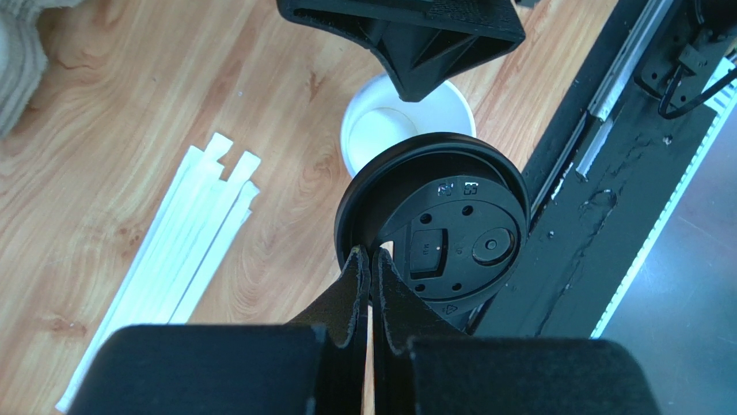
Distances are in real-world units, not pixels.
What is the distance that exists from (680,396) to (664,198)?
22.9 centimetres

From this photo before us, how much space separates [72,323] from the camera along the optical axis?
11.91 inches

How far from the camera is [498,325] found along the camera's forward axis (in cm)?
36.8

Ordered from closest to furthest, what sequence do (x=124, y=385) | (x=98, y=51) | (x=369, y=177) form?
(x=124, y=385) → (x=369, y=177) → (x=98, y=51)

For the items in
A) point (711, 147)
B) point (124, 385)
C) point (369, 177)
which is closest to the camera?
point (124, 385)

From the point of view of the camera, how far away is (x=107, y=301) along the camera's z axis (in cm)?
30.5

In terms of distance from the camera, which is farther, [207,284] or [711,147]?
[711,147]

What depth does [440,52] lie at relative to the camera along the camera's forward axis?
0.169 meters

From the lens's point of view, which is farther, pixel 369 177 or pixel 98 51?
pixel 98 51

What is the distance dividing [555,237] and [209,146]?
0.327 metres

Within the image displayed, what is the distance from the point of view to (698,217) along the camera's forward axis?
1.276 ft

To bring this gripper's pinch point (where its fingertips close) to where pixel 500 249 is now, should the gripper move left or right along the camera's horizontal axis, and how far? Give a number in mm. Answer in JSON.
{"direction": "right", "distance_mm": 54}

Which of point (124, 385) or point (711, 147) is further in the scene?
point (711, 147)

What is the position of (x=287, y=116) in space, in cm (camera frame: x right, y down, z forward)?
(-7.2, -7.8, 31.1)

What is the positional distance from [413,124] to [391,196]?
0.572 ft

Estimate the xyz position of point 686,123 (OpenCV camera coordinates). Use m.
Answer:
(0.313, -0.088, 0.370)

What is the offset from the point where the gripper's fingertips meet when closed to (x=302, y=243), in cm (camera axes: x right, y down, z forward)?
(-6.1, 0.9, 17.8)

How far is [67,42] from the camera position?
27.7 cm

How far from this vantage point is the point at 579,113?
1.183ft

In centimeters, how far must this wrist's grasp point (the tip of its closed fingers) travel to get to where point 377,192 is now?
2.7

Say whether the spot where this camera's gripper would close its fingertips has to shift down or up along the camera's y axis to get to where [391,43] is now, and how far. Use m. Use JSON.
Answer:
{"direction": "up", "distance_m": 0.092}

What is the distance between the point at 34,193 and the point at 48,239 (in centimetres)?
3.7

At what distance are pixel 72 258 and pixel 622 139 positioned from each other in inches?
19.83

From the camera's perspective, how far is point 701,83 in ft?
1.183

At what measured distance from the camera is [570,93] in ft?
1.164

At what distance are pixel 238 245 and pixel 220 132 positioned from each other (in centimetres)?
9.4

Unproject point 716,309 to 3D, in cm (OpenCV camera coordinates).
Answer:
(37.8, 10.8, 40.8)
